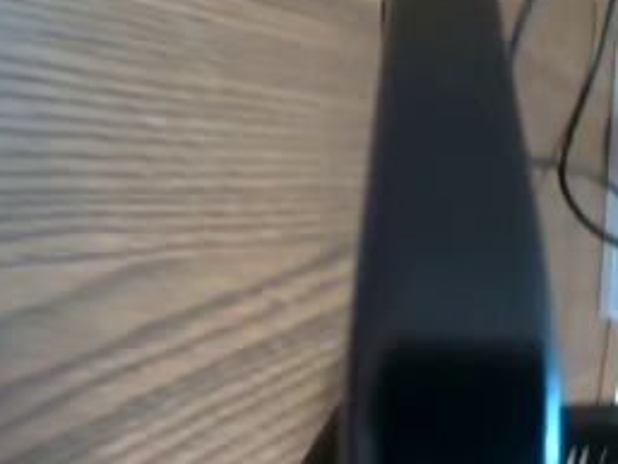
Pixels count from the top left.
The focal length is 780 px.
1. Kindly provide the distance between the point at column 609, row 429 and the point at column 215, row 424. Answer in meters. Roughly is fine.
About 0.13 m, straight-line.
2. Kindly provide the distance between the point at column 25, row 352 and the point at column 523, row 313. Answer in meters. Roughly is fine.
About 0.18 m, straight-line.
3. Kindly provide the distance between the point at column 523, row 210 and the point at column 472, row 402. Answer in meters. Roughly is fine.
About 0.02 m, straight-line.
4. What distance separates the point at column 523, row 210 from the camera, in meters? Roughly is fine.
The point at column 523, row 210 sits about 0.06 m away.
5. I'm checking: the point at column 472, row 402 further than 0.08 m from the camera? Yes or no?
No
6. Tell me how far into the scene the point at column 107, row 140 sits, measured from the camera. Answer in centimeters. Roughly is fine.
Estimated at 22 cm.
